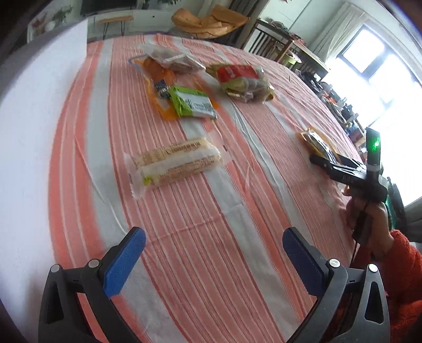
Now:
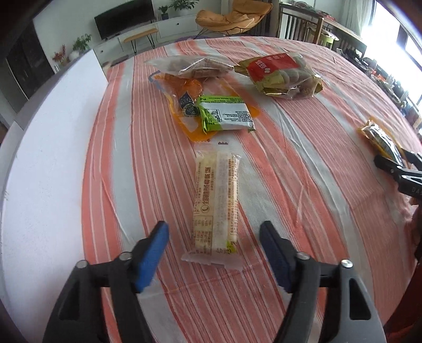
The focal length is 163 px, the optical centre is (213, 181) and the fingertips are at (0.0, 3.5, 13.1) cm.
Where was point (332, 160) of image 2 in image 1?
[273, 151]
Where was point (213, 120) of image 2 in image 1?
[187, 107]
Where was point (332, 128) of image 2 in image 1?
[275, 129]
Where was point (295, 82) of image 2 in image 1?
[252, 89]
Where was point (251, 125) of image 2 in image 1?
[214, 114]
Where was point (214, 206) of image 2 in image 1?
[181, 168]
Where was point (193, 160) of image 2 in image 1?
[164, 133]
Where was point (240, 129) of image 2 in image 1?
[204, 116]
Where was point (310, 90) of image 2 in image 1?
[262, 98]
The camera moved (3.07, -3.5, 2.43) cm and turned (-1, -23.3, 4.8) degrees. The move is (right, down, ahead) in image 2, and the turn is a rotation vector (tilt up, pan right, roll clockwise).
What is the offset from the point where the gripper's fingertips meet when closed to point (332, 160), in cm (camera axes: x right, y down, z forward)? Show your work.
Same point in image 1: (273, 151)
Lens distortion: too large to triangulate
Estimated depth ~ 14.5 cm
Right of the camera ~ 13.3 cm
Down from the camera ~ -2.3 cm
Offset = (right, down, depth) - fingertips = (13.3, -2.3, 14.5) - (0.0, 3.5, 13.1) = (13.3, -5.8, 1.4) cm
If I closed now, would that point be between the fingertips? no
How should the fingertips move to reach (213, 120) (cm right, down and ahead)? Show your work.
Same point in image 1: (187, 107)
Lens distortion: too large to triangulate
Estimated depth ~ 14.6 cm
Right of the camera ~ 0.1 cm
Down from the camera ~ -5.7 cm
Offset = (right, down, depth) - fingertips = (0.1, -5.7, 14.6) - (0.0, 3.5, 13.1) = (0.1, -9.2, 1.5) cm
If I closed now, would that point be between the fingertips? no
